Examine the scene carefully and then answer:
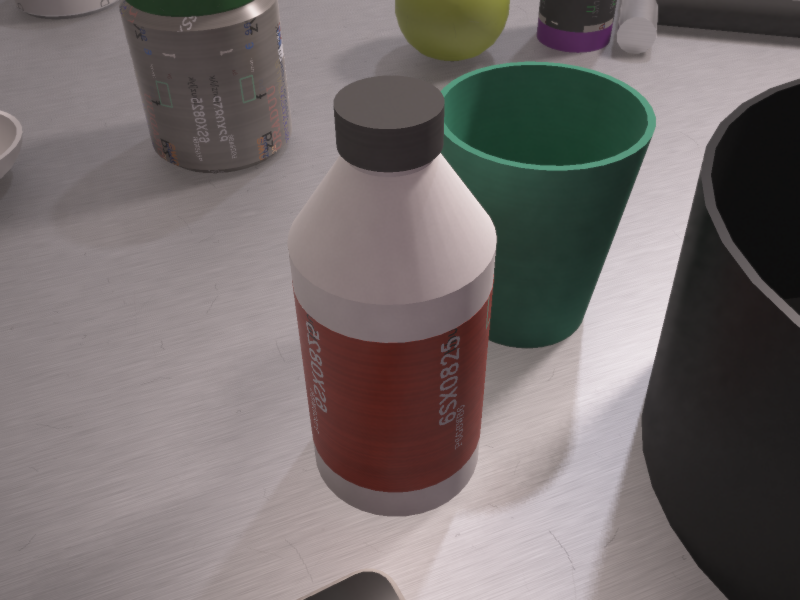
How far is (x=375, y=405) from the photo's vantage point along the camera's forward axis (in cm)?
25.4

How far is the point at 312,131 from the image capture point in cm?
49.9

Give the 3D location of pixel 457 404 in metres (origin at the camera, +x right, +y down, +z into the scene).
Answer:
(0.019, 0.034, 0.264)

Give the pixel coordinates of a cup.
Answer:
(540, 202)

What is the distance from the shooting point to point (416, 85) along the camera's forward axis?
0.23 metres

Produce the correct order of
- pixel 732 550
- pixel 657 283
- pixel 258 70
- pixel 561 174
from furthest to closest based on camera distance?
1. pixel 258 70
2. pixel 657 283
3. pixel 561 174
4. pixel 732 550

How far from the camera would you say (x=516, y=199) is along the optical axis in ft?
0.96

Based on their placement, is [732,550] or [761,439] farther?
[732,550]

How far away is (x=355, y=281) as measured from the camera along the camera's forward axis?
225 millimetres

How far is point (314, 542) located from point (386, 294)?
0.11 meters

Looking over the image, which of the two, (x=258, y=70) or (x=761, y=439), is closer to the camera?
(x=761, y=439)

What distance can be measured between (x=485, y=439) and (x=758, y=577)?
0.354 ft

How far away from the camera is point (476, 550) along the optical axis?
11.14 inches

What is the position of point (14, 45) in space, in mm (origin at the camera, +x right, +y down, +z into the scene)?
(-284, -187, 597)

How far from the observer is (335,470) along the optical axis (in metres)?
0.29

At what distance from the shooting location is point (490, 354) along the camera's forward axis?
0.35 metres

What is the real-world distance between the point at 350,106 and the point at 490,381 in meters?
0.16

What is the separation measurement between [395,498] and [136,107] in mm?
351
